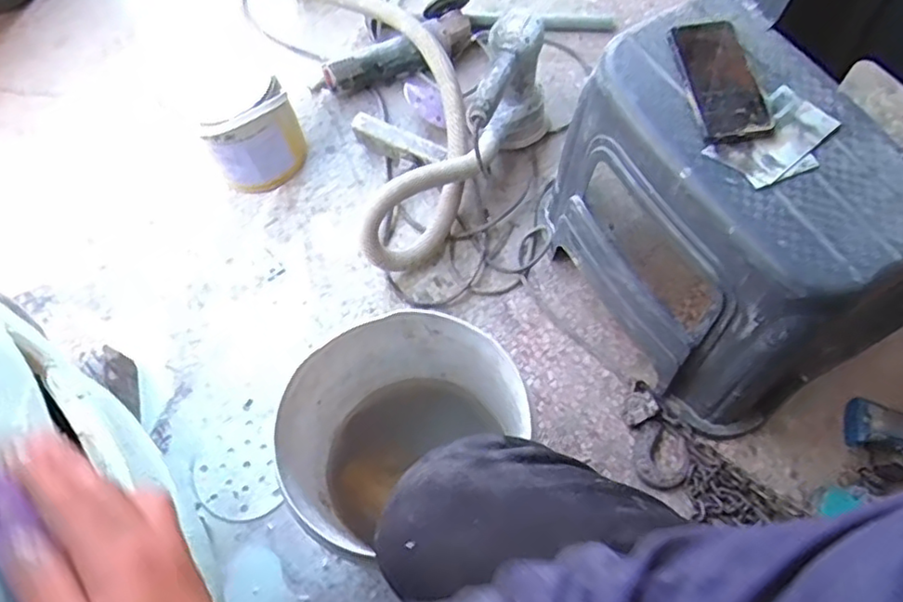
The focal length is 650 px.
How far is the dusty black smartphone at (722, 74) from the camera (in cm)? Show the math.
Edges: (702, 23), (743, 141)
Real size across the view: about 13.7 cm
Size in pixels = sqrt((743 - 702)^2 + (141 - 23)^2) = 125 px
Distance from the camera = focal length * real size / size in pixels = 650 * 13.7 / 125 = 71.2 cm
